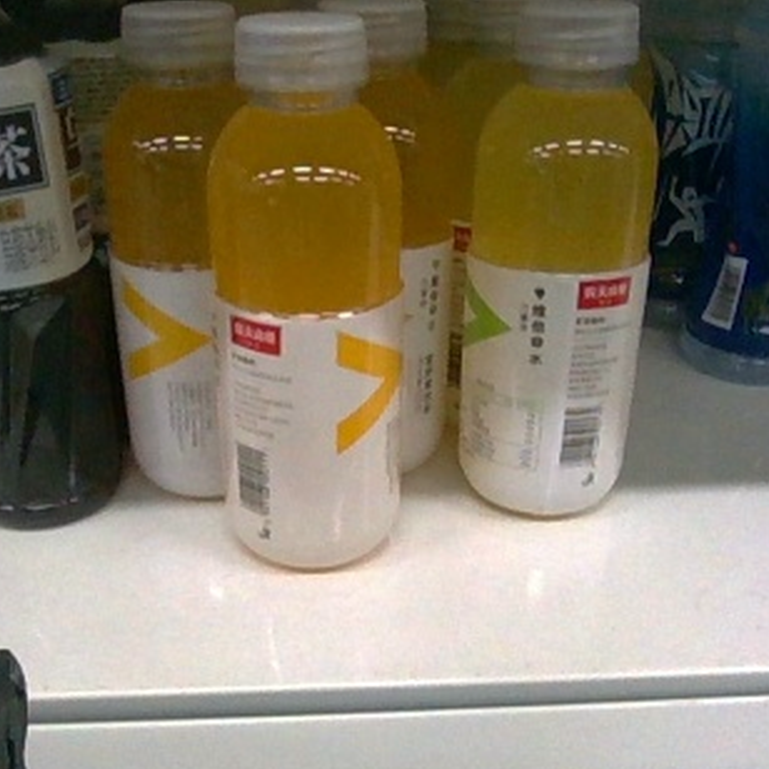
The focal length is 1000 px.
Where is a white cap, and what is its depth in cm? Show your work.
Location: (288, 51)
Opposite edges: (235, 51), (365, 51)
Size in the image = 365 - 235 = 130 px
Real size ~ 3.8 cm
Distance from the camera = focal length * real size / size in the image = 1000 * 3.8 / 130 = 29.2 cm
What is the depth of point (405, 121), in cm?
34.3
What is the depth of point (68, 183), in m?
0.339
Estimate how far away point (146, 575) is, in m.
0.362
